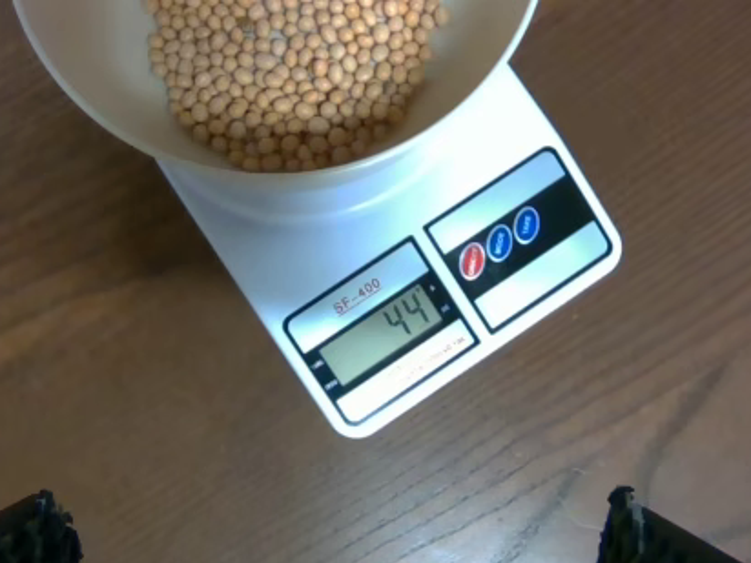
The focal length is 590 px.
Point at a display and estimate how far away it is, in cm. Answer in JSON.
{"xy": [400, 321], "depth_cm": 25.3}
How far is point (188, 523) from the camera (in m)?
0.265
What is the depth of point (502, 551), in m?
0.265
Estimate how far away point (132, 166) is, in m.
0.276
